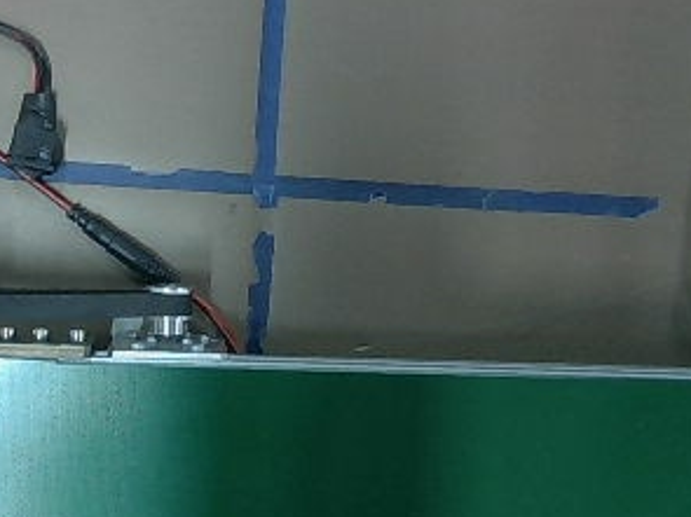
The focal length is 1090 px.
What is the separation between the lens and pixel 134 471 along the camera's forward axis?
1.416 ft

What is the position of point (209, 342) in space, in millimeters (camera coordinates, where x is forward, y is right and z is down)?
(473, -60, 37)

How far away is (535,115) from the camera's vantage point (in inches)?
20.57

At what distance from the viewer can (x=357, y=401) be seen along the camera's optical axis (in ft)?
1.455

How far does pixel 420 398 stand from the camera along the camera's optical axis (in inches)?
17.60

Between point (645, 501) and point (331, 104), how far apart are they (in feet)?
0.720

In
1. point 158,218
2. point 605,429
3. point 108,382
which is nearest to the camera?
point 108,382

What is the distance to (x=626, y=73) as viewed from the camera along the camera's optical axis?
528 millimetres

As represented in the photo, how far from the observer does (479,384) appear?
17.72 inches

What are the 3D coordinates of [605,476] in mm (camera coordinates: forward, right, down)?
(461, 106, 90)

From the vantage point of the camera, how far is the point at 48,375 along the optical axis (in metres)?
0.424

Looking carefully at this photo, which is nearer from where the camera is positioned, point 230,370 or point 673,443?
point 230,370

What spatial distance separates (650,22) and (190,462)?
293mm

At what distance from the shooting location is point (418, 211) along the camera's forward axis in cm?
51.7

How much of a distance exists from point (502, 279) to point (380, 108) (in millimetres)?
99

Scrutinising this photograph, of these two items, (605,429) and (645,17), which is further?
(645,17)

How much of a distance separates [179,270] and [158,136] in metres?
0.063

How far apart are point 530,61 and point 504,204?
67 millimetres

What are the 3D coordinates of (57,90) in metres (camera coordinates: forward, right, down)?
(0.487, -0.131, -0.077)

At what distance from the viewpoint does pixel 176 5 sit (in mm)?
493

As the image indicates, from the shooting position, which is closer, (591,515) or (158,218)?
(591,515)

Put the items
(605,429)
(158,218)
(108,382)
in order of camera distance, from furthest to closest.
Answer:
1. (158,218)
2. (605,429)
3. (108,382)

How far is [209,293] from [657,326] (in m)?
0.214
